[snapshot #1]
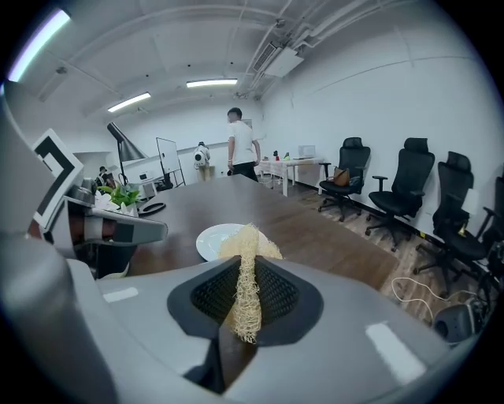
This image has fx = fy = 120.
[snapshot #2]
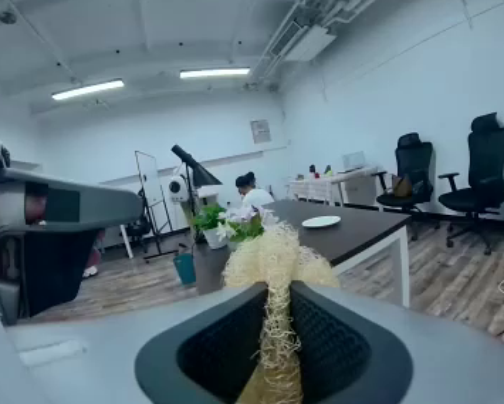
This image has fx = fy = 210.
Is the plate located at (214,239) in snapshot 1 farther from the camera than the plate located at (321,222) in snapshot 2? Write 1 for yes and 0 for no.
0
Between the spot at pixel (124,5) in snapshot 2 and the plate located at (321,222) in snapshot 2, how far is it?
328 cm
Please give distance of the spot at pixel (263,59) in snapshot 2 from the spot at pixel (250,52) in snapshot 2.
26 cm
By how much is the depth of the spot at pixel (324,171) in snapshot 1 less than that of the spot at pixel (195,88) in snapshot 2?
206 cm
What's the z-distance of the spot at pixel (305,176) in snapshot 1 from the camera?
261 cm
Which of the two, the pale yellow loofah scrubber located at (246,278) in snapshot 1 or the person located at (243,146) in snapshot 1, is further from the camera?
The person
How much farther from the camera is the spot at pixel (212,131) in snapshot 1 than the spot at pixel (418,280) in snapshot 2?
224 cm
